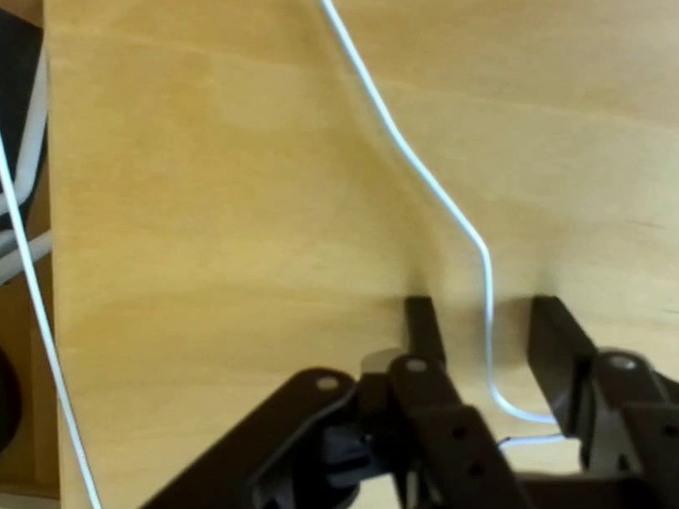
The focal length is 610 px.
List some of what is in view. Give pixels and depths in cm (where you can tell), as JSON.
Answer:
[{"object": "wooden table", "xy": [240, 127], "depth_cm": 15.4}, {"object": "thin pale wire", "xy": [423, 170]}]

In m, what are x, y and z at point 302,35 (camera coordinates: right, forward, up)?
(-0.009, 0.146, 0.052)

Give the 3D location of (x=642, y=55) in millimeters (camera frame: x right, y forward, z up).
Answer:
(73, 143, 48)

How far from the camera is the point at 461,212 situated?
15.9 cm

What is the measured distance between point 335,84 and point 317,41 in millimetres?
11

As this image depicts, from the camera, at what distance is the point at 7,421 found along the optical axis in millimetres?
1072

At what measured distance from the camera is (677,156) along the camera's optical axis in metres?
0.150

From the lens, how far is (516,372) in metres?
0.174

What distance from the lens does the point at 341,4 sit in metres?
0.143

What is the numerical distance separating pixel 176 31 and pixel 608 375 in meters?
0.124

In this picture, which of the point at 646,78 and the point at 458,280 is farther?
the point at 458,280

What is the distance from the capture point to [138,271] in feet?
0.554

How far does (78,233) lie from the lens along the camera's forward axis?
0.165 metres

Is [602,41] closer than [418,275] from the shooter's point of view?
Yes

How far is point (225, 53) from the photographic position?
14.8 centimetres

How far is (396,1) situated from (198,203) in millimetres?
70

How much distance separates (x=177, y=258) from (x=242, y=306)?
0.86 inches
